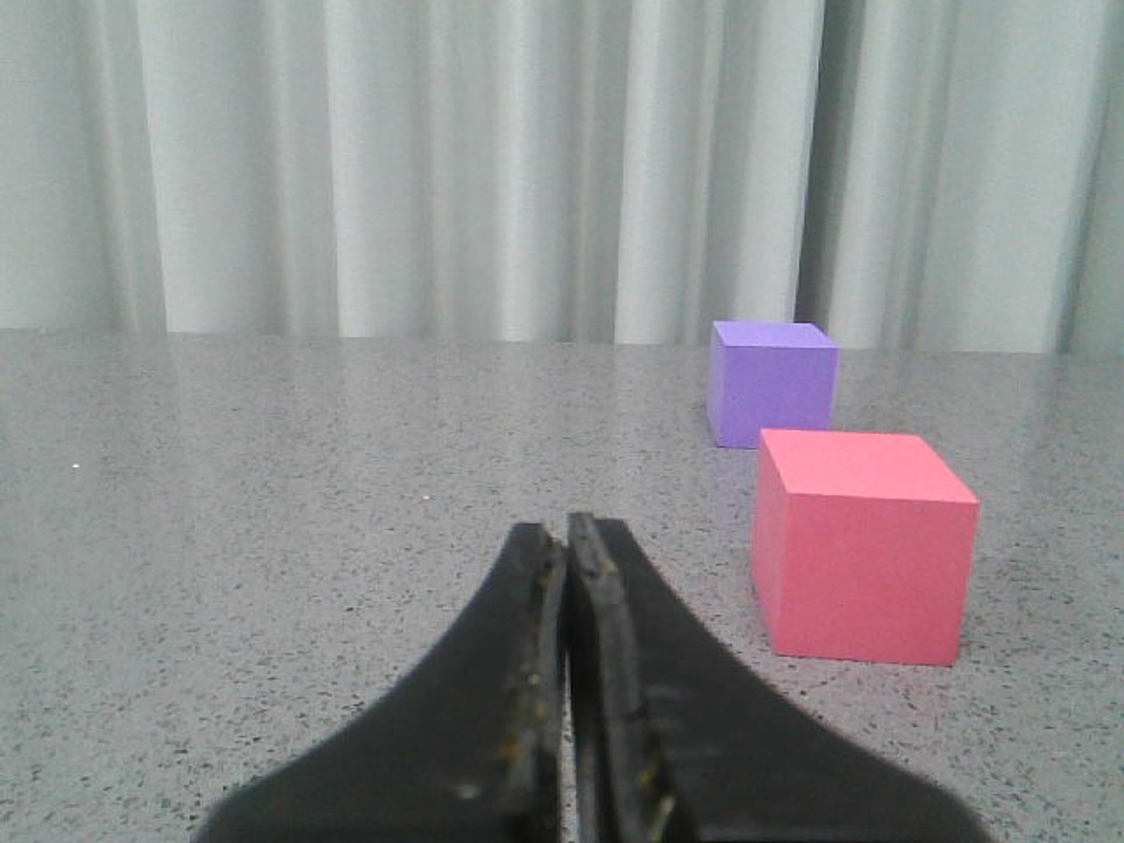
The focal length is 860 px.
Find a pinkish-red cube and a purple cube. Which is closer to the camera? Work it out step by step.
Pinkish-red cube: at (864, 522), depth ≈ 27.8 cm
Purple cube: at (775, 369), depth ≈ 47.0 cm
Comparison: 27.8 < 47.0
Closer: pinkish-red cube
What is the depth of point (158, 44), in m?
0.66
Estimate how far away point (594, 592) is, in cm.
9.8
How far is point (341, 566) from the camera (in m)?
0.35
